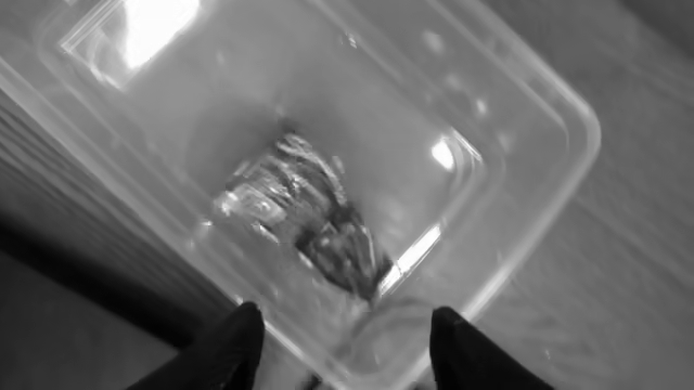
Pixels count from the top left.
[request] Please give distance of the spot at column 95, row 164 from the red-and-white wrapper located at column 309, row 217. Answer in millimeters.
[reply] Close to 166 mm.
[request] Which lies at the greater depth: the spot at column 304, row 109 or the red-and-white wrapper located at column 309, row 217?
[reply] The spot at column 304, row 109 sits farther back.
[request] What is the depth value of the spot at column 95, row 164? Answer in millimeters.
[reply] Its depth is about 254 mm.
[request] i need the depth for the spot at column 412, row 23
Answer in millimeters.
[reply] About 280 mm from the camera.
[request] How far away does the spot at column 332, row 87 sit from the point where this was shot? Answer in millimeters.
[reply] Maybe 270 mm.
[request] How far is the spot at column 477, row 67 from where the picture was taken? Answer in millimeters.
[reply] It's about 282 mm away.
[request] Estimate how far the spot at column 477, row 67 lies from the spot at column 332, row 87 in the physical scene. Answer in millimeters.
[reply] approx 119 mm
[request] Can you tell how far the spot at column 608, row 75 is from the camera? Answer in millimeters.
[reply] Estimated at 291 mm.
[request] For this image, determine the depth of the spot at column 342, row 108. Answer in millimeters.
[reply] That's 270 mm.
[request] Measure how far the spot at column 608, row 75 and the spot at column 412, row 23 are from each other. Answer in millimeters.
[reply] About 171 mm, straight-line.
